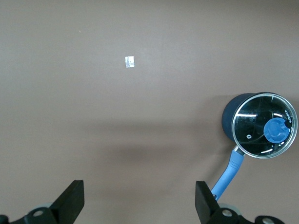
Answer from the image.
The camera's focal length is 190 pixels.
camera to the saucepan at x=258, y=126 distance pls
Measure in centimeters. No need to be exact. about 46 cm
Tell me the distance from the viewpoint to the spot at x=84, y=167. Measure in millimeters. about 578 mm
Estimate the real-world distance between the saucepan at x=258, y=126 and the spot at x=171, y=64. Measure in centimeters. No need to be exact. about 28 cm
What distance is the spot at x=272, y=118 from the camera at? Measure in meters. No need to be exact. about 0.43 m
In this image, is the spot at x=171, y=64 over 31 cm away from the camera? yep
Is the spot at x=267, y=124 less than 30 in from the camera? yep
